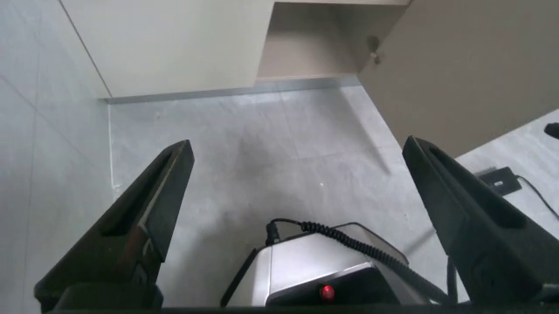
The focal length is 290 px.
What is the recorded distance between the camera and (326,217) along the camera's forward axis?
87.3 cm

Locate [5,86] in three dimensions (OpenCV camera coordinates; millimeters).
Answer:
(-368, -99, 379)

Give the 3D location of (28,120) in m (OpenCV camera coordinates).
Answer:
(-0.374, -0.059, 0.419)

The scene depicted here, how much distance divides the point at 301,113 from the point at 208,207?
447mm

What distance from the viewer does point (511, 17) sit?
1.672ft

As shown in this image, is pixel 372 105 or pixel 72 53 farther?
pixel 372 105

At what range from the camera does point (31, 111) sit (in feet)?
1.415

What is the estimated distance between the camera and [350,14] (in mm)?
942

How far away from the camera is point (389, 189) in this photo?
96.3 cm

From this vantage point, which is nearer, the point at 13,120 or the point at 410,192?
the point at 13,120

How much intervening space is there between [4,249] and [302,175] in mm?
701

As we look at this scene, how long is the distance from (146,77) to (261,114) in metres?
0.379

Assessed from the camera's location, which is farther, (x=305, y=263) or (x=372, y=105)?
(x=372, y=105)

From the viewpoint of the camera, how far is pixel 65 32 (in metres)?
0.523

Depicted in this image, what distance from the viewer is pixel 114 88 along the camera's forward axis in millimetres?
694

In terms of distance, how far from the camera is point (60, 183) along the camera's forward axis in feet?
1.620

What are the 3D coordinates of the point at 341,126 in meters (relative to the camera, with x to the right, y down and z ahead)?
(0.220, -0.122, 1.017)

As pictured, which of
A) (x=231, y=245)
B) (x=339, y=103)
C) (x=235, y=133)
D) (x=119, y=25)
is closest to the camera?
(x=119, y=25)

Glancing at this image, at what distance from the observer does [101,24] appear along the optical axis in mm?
525

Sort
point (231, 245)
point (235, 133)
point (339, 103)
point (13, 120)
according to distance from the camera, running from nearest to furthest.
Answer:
point (13, 120)
point (231, 245)
point (235, 133)
point (339, 103)

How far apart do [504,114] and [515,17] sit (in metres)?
0.175

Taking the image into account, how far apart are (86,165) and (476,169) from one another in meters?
1.240

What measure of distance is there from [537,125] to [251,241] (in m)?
1.351
